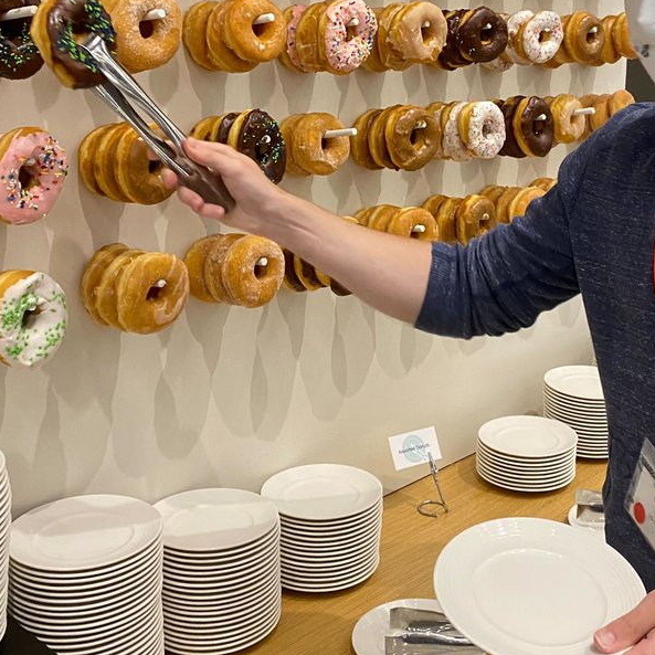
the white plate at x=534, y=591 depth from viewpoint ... 1310 mm.
